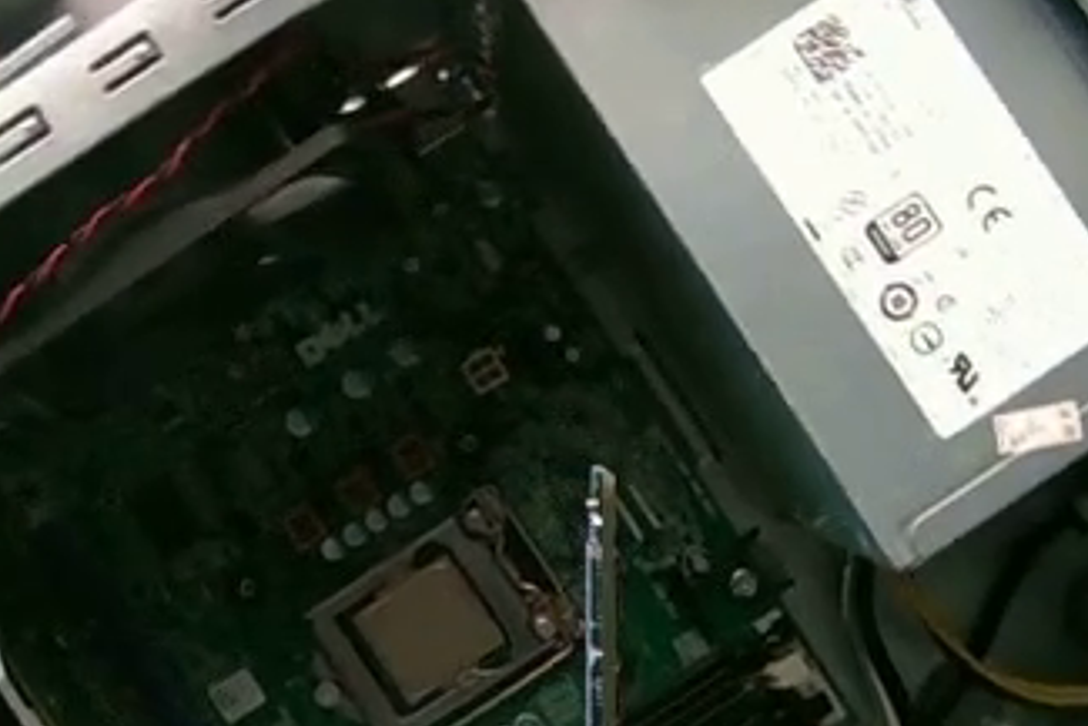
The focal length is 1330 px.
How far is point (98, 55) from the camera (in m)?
0.220
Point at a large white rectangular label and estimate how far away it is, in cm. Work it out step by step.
Pixel: (865, 112)
Endpoints: (799, 13), (1041, 375)
Size in pixels = √((1041 − 799)² + (375 − 13)²) = 435 px
Physical size ≈ 7.7 cm
Depth = focal length × physical size ÷ size in pixels = 1330 × 7.7 ÷ 435 = 23.5 cm
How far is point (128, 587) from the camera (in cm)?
37.8
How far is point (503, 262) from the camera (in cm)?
37.8
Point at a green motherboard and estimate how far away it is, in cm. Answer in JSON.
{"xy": [185, 630], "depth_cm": 37.7}
